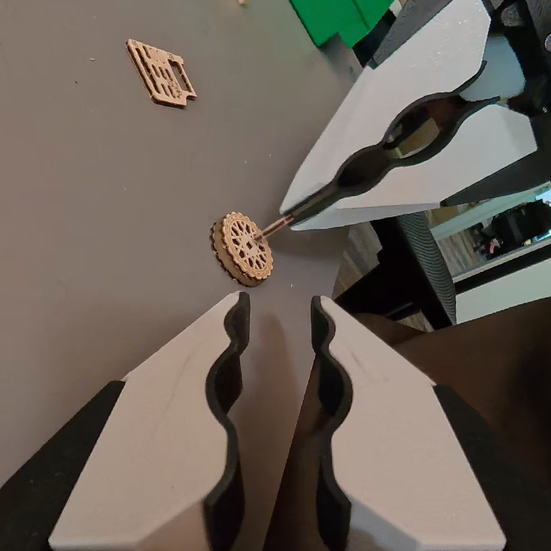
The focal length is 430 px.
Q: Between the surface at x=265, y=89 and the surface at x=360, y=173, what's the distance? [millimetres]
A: Approx. 98 mm
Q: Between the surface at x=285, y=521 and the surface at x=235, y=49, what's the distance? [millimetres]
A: Approx. 287 mm
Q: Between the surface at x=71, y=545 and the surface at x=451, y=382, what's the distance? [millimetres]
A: Approx. 237 mm
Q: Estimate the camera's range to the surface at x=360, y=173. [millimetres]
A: Approx. 276 mm
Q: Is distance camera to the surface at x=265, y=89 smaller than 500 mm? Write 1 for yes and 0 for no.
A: 1
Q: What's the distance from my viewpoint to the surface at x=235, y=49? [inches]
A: Approx. 12.2 in
